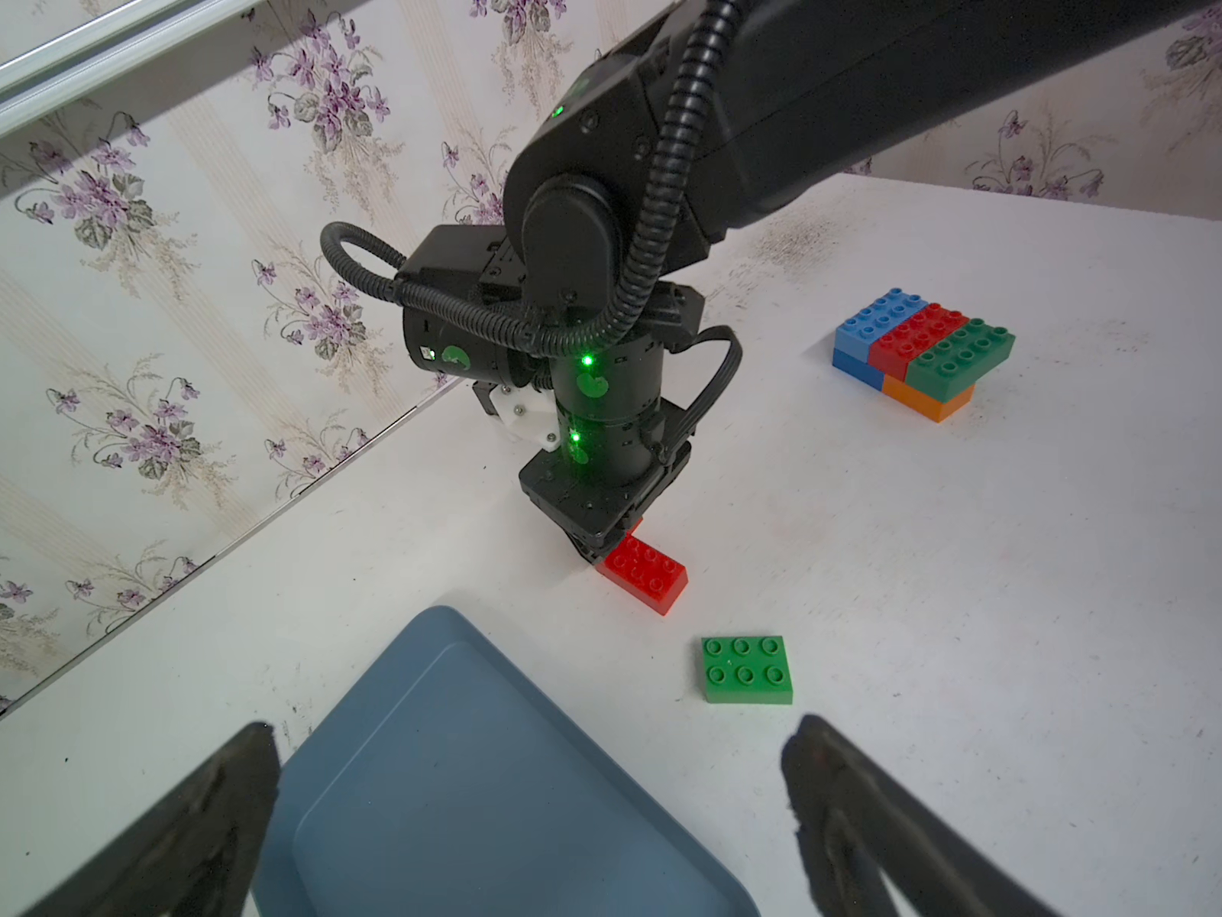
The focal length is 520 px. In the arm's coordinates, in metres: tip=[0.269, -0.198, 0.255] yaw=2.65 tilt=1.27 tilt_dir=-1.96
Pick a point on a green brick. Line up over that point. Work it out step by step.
Green brick: pixel (745, 663)
Where the gripper would land: (690, 905)
Gap right in the picture ≈ 0.056 m
Gap up in the picture ≈ 0.103 m
Picture right, in the arm's axes = (cos(yaw), sin(yaw)) = (cos(2.65), sin(2.65)) = (-0.882, 0.472)
Picture up, in the arm's axes = (-sin(yaw), cos(yaw)) = (-0.472, -0.882)
Move = gap right × picture right + gap up × picture up = 0.056 × (-0.882, 0.472) + 0.103 × (-0.472, -0.882) = (-0.098, -0.064) m
Target = tip + move = (0.269, -0.198) + (-0.098, -0.064) = (0.171, -0.262) m
Length of the move = √((-0.098)² + (-0.064)²) = 0.117 m
Already lined up (within 0.02 m)? 0.117 ≥ 0.02, so no
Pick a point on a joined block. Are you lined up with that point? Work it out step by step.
Joined block: pixel (862, 329)
Where the gripper would land: (690, 905)
Gap right in the picture ≈ 0.209 m
Gap up in the picture ≈ 0.324 m
Picture right, in the arm's axes = (cos(yaw), sin(yaw)) = (cos(2.65), sin(2.65)) = (-0.882, 0.472)
Picture up, in the arm's axes = (-sin(yaw), cos(yaw)) = (-0.472, -0.882)
Move = gap right × picture right + gap up × picture up = 0.209 × (-0.882, 0.472) + 0.324 × (-0.472, -0.882) = (-0.337, -0.187) m
Target = tip + move = (0.269, -0.198) + (-0.337, -0.187) = (-0.068, -0.385) m
Length of the move = √((-0.337)² + (-0.187)²) = 0.385 m
Lined up (within 0.02 m)? 0.385 ≥ 0.02, so no
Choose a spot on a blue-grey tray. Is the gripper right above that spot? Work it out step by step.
Blue-grey tray: pixel (455, 804)
Where the gripper would land: (690, 905)
Gap right in the picture ≈ -0.137 m
Gap up in the picture ≈ 0.051 m
Picture right, in the arm's axes = (cos(yaw), sin(yaw)) = (cos(2.65), sin(2.65)) = (-0.882, 0.472)
Picture up, in the arm's axes = (-sin(yaw), cos(yaw)) = (-0.472, -0.882)
Move = gap right × picture right + gap up × picture up = -0.137 × (-0.882, 0.472) + 0.051 × (-0.472, -0.882) = (0.097, -0.110) m
Target = tip + move = (0.269, -0.198) + (0.097, -0.110) = (0.366, -0.308) m
Length of the move = √(0.097² + (-0.110)²) = 0.147 m
Lined up (within 0.02 m)? 0.147 ≥ 0.02, so no
